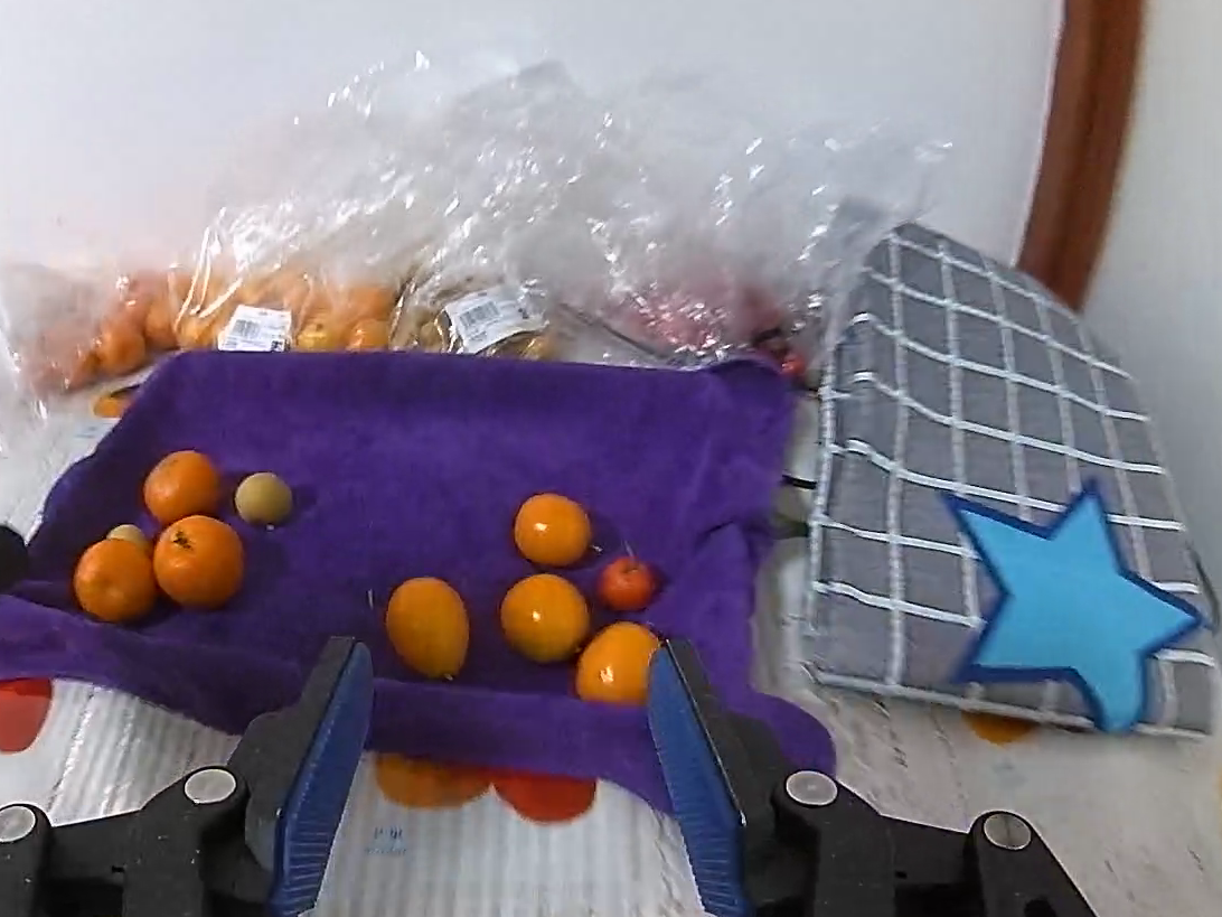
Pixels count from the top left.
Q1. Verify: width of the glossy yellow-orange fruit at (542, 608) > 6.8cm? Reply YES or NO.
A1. NO

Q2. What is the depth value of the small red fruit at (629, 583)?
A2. 28.0cm

